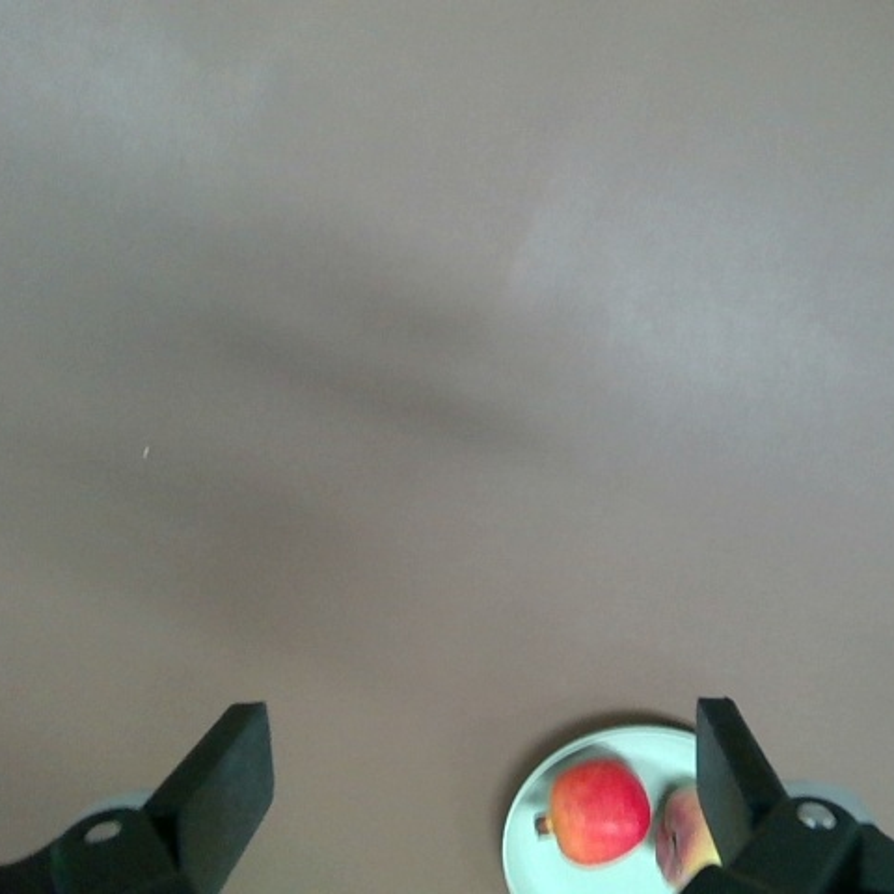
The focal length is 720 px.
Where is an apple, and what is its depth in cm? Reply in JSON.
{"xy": [598, 809], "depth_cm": 50.2}
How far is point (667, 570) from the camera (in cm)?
54.9
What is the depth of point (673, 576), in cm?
54.9
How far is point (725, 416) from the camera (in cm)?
52.1
